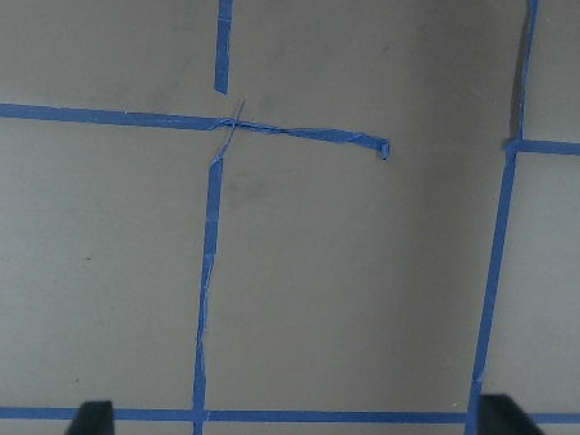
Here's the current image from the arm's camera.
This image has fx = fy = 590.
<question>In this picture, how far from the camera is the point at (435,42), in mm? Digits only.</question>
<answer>460</answer>
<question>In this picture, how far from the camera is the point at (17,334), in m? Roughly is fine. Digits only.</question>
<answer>0.45</answer>
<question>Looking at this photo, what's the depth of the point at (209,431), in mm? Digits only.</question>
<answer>493</answer>
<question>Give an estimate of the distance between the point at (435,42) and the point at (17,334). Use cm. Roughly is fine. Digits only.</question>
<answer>39</answer>
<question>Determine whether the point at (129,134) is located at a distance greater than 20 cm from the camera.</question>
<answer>yes</answer>
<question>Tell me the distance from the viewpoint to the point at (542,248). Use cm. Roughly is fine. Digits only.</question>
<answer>51</answer>
